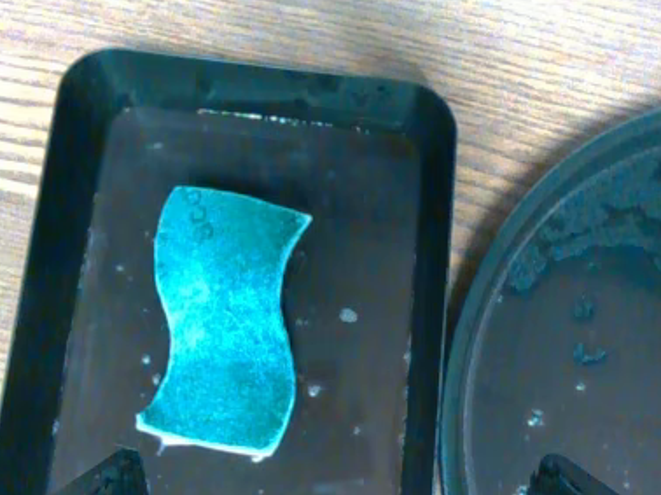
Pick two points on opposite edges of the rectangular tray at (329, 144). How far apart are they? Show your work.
Actual size ≈ 19.2 cm
Opposite edges: (19, 309), (441, 357)
Size in the image = sqrt((441 - 19)^2 + (357 - 309)^2) = 425 px
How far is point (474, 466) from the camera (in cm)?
27.9
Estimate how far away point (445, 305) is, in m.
0.269
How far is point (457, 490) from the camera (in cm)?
27.0
